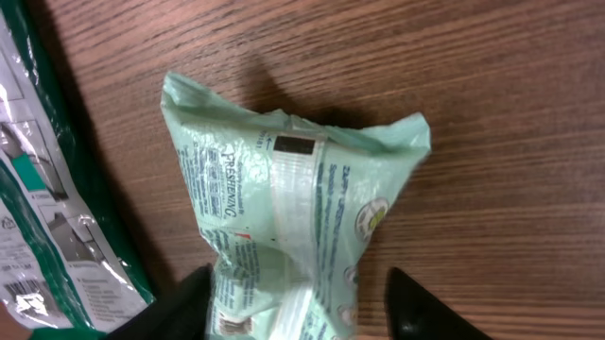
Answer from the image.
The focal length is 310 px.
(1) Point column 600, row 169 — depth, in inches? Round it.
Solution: 4in
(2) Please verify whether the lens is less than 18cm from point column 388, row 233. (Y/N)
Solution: Y
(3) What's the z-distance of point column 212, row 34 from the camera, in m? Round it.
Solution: 0.11m
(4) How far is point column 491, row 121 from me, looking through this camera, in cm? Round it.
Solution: 10cm
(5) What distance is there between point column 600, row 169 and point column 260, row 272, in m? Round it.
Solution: 0.11m
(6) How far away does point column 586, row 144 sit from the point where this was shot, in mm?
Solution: 92mm
